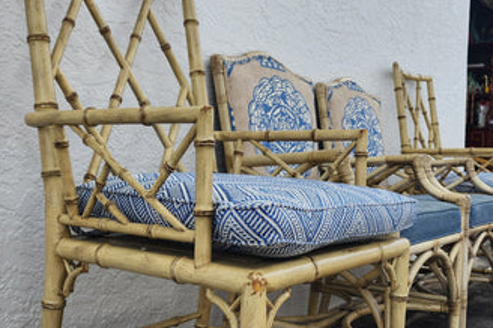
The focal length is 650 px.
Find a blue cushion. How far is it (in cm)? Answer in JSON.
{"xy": [268, 209], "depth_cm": 82.5}
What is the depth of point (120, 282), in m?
1.236
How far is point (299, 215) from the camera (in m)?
0.851
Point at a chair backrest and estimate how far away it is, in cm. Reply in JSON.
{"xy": [113, 88], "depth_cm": 121.7}
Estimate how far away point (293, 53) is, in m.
1.674
